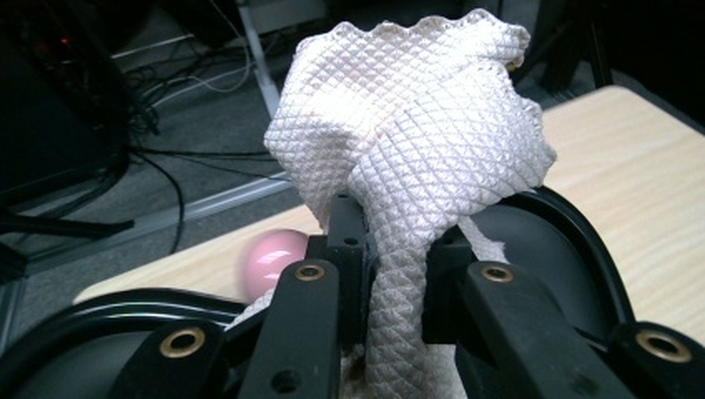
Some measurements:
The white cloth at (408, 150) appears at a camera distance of 9.0 cm.
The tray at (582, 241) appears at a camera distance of 17.1 cm.
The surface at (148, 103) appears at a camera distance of 167.2 cm.
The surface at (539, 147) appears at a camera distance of 9.4 cm.
